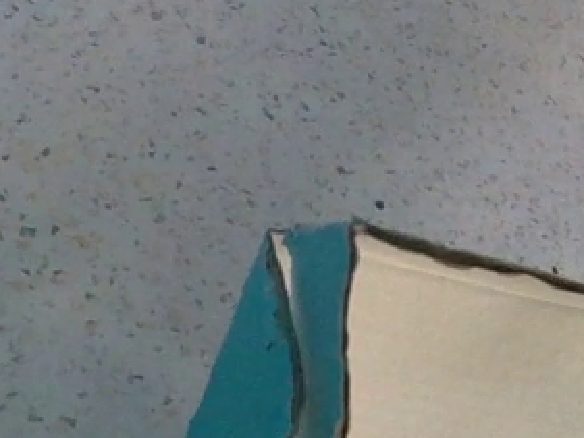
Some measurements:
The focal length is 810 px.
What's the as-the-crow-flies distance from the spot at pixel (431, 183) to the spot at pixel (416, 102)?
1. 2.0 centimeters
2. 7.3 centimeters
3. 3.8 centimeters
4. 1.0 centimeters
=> 3
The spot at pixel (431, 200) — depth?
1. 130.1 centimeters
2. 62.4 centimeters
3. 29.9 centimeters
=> 3
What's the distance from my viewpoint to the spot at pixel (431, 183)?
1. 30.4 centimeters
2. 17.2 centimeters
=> 1
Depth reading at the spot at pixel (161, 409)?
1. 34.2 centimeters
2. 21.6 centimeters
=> 2
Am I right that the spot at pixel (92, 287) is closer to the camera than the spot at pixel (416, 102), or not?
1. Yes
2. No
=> 1
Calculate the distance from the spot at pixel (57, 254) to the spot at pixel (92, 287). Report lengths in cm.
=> 1.4 centimeters
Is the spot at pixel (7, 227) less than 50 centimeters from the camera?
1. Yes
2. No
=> 1
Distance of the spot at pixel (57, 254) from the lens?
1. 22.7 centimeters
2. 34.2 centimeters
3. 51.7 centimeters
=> 1
